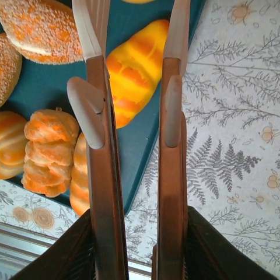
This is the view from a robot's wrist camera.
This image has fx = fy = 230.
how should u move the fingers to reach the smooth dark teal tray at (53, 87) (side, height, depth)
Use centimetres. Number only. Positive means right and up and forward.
(-10.6, 0.4, 21.3)
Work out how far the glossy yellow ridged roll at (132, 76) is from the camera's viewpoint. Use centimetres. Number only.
22.3
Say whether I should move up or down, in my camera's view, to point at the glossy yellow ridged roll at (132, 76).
up
